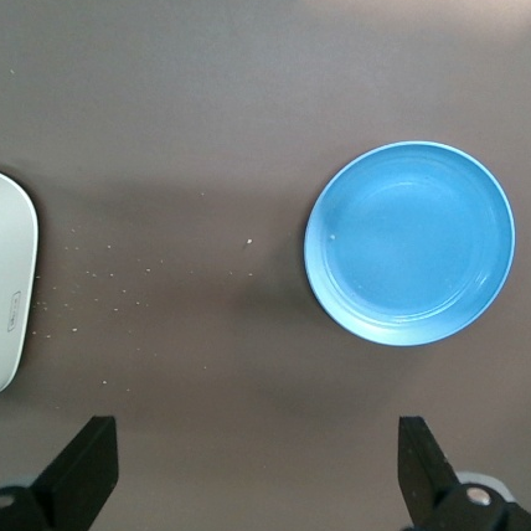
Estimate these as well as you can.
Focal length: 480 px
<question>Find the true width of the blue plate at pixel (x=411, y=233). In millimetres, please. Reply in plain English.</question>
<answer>Side to side, the width of the blue plate at pixel (x=411, y=233) is about 198 mm.</answer>
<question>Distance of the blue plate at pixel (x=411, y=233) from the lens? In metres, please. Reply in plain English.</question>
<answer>The z-distance from the camera to the blue plate at pixel (x=411, y=233) is 0.465 m.</answer>
